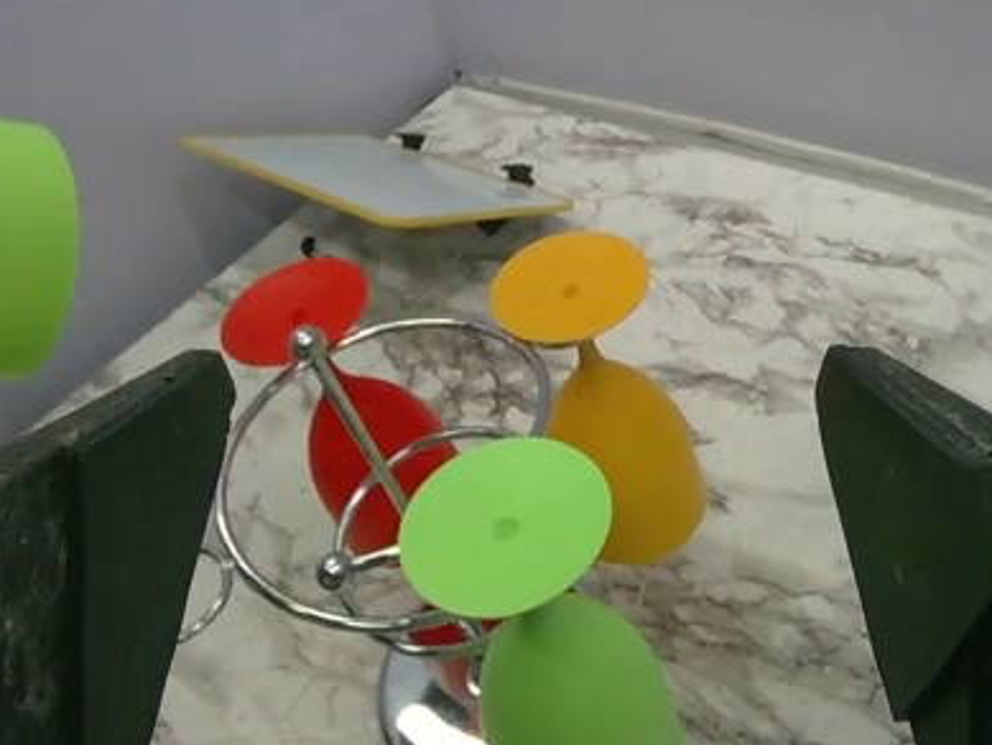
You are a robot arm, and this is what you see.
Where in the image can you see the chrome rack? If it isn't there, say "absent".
381,468
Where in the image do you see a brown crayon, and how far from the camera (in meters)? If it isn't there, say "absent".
absent
